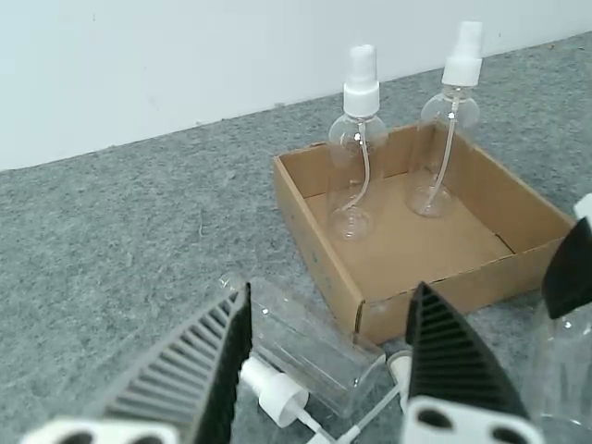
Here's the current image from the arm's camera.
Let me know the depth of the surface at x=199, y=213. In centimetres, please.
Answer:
32.3 centimetres
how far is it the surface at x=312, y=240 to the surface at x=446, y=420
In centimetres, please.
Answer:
18.4 centimetres
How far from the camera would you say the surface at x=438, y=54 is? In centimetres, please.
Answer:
51.1 centimetres
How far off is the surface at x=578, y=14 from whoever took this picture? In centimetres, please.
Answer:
53.1 centimetres
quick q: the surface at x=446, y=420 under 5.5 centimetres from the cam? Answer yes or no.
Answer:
no
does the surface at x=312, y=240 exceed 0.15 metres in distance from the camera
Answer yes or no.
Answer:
yes
